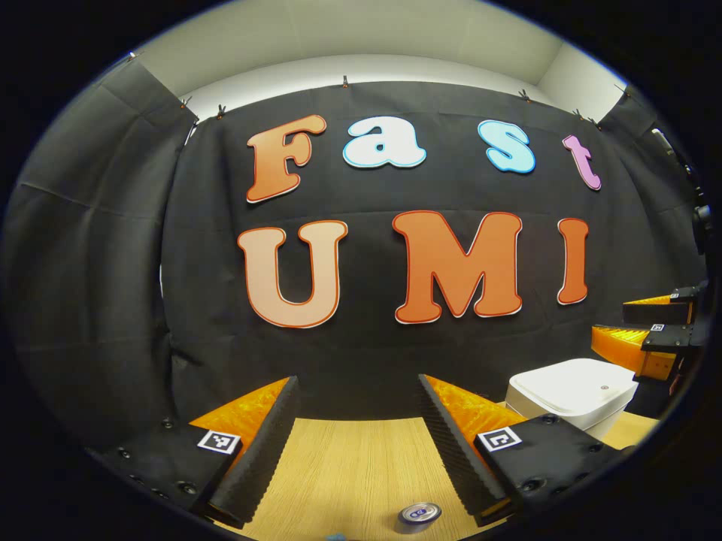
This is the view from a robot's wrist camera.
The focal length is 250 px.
Prompt: How far are the spot at (526, 423) and the spot at (347, 312) from each other?
A. 0.551 m B. 1.155 m C. 2.419 m D. 5.067 m
Response: A

Prompt: What is the distance between the camera and the spot at (152, 259)?
A. 0.260 m B. 0.549 m
Response: B

Prompt: Please report the distance between the lens and the spot at (247, 206).
A. 0.634 m B. 1.367 m
Response: A

Prompt: Is the separation between the spot at (465, 237) and the camera under 0.3 m?
A. Yes B. No
Response: B

